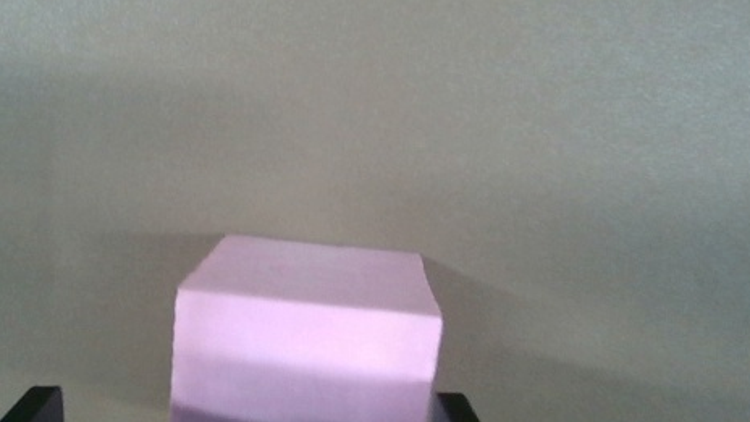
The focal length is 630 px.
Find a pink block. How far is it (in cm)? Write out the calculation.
Position in the image: (306, 350)
Edge pixels: (173, 372), (429, 400)
Span in pixels = √((429 - 173)² + (400 - 372)²) = 258 px
Real span ≈ 5.9 cm
Depth = focal length · real span / span in pixels = 630 · 5.9 / 258 = 14.4 cm
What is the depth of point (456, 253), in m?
0.199
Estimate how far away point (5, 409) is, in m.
0.224
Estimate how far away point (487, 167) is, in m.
0.195
